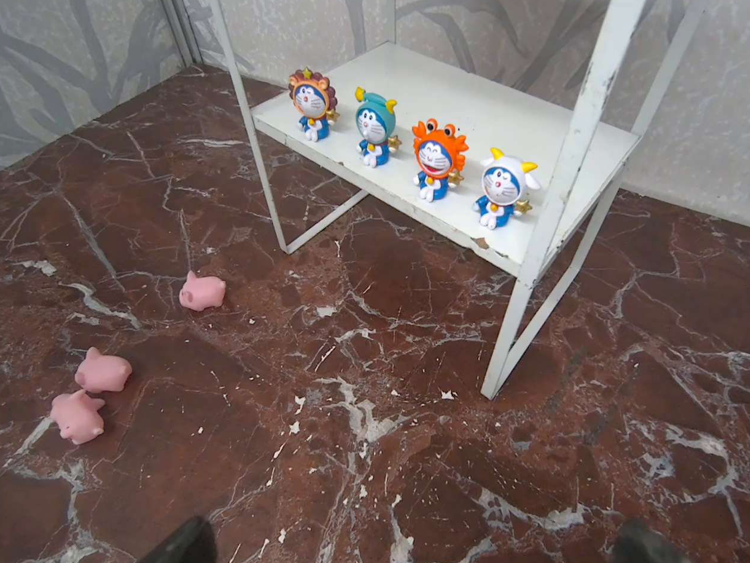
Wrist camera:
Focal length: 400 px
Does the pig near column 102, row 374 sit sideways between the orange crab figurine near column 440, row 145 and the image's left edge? yes
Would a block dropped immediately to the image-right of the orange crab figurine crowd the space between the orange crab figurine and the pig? no
